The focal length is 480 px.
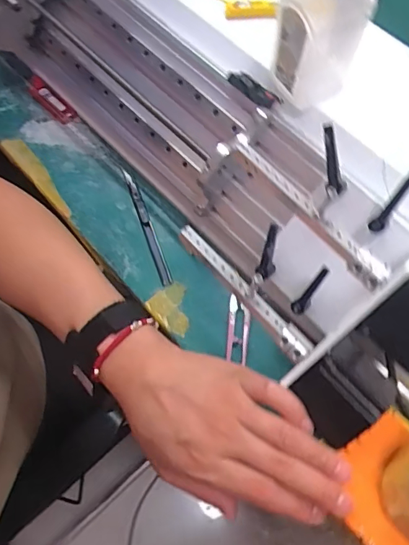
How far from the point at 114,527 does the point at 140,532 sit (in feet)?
0.243

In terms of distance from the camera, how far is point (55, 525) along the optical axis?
1.031m

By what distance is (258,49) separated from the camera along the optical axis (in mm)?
522

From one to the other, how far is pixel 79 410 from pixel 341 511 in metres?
0.346

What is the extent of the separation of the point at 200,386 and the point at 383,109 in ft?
1.133

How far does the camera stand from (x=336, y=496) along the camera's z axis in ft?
1.075

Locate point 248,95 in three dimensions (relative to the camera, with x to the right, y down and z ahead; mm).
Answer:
(39, -160, 437)

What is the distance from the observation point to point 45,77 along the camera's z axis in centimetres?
60.3

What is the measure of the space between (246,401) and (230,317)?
0.156m

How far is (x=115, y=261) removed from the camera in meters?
0.518

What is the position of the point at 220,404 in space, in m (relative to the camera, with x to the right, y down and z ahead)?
(0.012, 0.095, 0.351)

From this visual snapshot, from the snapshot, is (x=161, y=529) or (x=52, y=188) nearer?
(x=52, y=188)

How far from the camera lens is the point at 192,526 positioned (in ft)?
3.603

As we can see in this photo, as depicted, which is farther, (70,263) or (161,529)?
(161,529)

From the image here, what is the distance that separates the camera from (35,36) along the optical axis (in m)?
0.552

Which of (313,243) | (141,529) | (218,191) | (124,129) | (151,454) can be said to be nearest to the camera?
(151,454)

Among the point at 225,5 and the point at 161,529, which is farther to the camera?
the point at 161,529

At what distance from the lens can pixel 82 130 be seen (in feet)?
1.903

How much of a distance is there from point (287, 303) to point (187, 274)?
0.384 feet

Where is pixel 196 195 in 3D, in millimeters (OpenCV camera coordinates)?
(-9, -80, 502)

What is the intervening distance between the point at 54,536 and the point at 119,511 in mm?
141

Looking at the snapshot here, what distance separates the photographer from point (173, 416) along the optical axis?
359 millimetres

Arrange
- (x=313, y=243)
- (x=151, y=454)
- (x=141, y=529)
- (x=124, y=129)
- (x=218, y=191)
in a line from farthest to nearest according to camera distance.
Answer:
(x=141, y=529)
(x=124, y=129)
(x=218, y=191)
(x=313, y=243)
(x=151, y=454)
